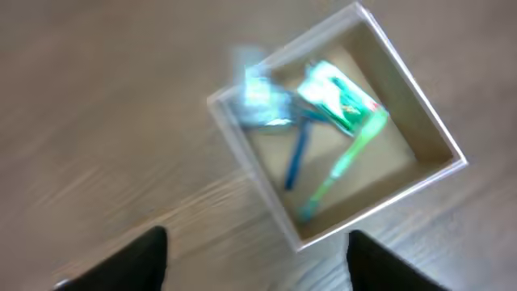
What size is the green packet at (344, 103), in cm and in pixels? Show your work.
True span ≈ 9.8 cm
Edge pixels: (308, 72), (365, 121)
Span in pixels = sqrt((365 - 308)^2 + (121 - 72)^2) = 75 px
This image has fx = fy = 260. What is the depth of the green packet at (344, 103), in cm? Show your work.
Depth = focal length * true span / span in pixels = 260 * 9.8 / 75 = 34.0 cm
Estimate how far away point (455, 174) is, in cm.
34.4
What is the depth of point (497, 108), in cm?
33.9
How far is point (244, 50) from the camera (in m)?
0.396
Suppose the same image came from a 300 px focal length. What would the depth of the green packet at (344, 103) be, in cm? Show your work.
Depth = focal length * true span / span in pixels = 300 * 9.8 / 75 = 39.2 cm
